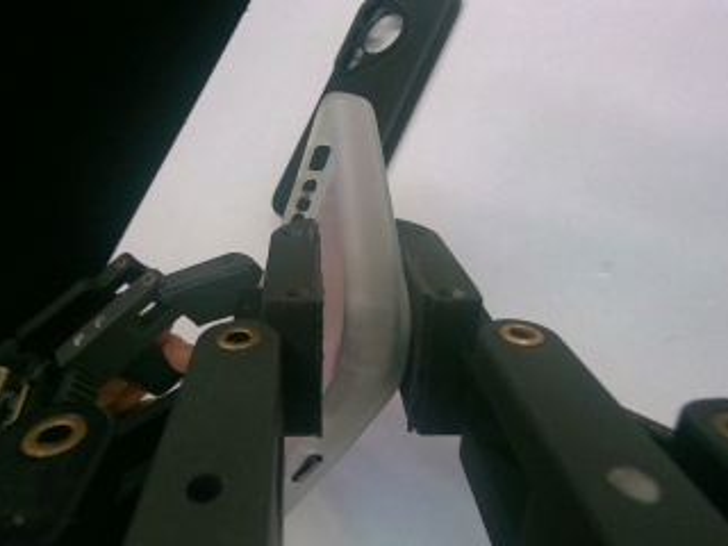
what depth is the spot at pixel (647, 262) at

202 mm.

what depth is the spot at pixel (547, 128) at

246 mm.

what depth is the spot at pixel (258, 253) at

339 mm.

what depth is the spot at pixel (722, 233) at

191 mm.

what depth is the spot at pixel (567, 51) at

253 mm.

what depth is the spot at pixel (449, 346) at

80 mm.

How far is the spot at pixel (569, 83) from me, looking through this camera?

247 mm.

